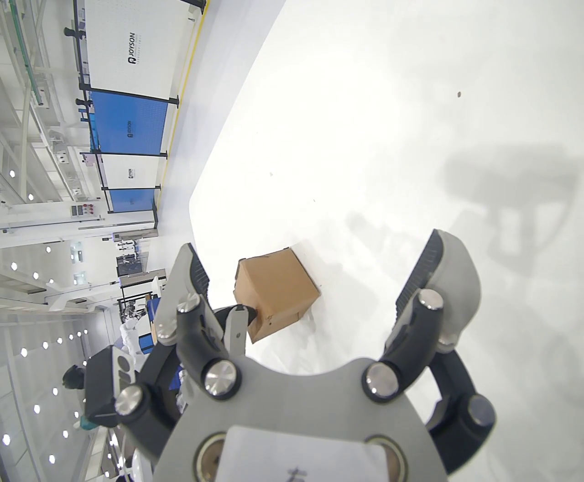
How far off is the spot at pixel (381,83) from whoever took this picture (m)?
0.20 metres
Along the viewing direction, how far away is the spot at pixel (294,436) (m)?
0.05 metres
Checking: how far is the spot at pixel (211,107) from the spot at pixel (220,45) (m)?
0.61 metres
Compare the depth of the spot at pixel (104,32) and the spot at pixel (394,9). Which is farther?
The spot at pixel (104,32)
How far apart, point to point, are the spot at pixel (294,436) and the spot at pixel (195,141) (m)?
3.57 metres
Measure the spot at pixel (394,9) to the spot at pixel (381,83), straight line. Measure in m.
0.06 metres
